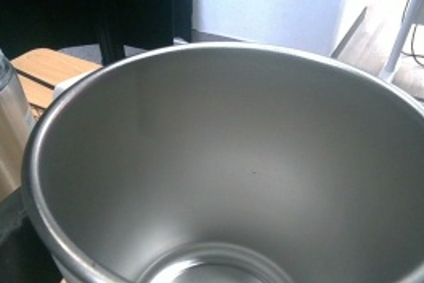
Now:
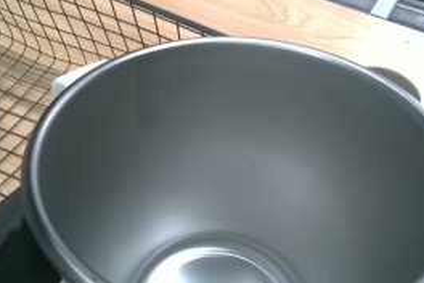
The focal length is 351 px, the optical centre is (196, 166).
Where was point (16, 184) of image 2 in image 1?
hidden
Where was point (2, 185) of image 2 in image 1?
hidden
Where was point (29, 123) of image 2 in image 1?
hidden
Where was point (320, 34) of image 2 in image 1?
hidden
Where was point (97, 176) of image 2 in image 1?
on the gripper
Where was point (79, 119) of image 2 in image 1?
on the gripper
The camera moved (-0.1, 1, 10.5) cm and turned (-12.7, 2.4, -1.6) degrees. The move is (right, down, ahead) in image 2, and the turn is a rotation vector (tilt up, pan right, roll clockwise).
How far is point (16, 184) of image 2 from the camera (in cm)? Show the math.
Same point in image 1: hidden, so can't triangulate
Estimated depth ≈ 19.7 cm
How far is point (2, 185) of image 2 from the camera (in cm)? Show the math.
Same point in image 1: hidden, so can't triangulate
Estimated depth ≈ 19.6 cm
